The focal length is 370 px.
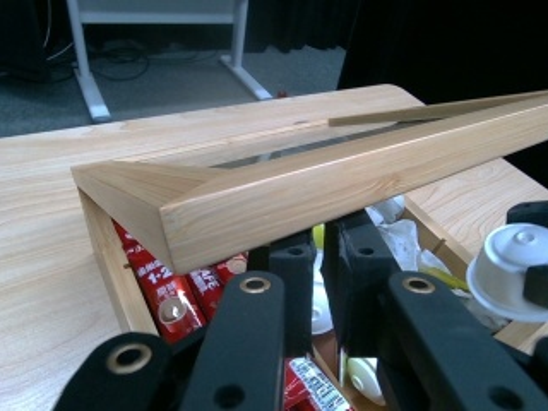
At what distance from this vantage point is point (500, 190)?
46.8cm

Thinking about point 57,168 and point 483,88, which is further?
point 483,88

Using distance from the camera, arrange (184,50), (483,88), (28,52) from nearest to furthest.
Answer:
(483,88), (28,52), (184,50)

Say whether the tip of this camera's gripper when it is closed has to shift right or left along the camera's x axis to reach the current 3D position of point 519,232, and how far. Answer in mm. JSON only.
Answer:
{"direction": "right", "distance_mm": 117}

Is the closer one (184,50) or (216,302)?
(216,302)

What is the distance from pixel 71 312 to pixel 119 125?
23.3 centimetres

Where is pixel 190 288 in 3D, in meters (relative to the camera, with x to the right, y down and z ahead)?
(-0.047, 0.047, 0.212)

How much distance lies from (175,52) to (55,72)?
0.64 metres

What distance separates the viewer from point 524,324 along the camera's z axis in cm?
23.0

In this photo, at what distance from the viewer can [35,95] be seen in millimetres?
1553

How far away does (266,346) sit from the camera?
2.19 inches

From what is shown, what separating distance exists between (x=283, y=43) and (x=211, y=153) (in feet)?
7.59

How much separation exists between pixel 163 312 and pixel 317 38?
255.0 centimetres

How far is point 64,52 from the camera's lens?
1687 millimetres

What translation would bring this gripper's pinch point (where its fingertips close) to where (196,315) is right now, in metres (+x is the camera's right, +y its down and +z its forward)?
(-0.052, 0.051, 0.081)

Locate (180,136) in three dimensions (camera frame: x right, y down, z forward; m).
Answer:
(-0.108, -0.080, 0.429)

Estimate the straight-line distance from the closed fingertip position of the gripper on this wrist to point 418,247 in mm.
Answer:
185

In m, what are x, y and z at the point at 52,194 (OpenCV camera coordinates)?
(-0.201, -0.010, 0.335)

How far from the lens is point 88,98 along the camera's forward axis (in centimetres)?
151.1

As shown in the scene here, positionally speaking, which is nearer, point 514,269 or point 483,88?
point 514,269

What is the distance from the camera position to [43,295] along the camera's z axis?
0.27 m

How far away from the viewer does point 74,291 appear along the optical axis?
0.27 m

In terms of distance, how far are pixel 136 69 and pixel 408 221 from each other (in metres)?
1.87

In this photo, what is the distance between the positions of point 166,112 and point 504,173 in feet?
4.59

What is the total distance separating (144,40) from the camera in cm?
202.6

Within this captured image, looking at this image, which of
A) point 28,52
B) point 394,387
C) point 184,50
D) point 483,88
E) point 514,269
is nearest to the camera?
point 394,387

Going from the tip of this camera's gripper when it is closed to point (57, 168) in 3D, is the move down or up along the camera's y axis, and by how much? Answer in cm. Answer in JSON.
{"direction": "up", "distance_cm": 4.2}
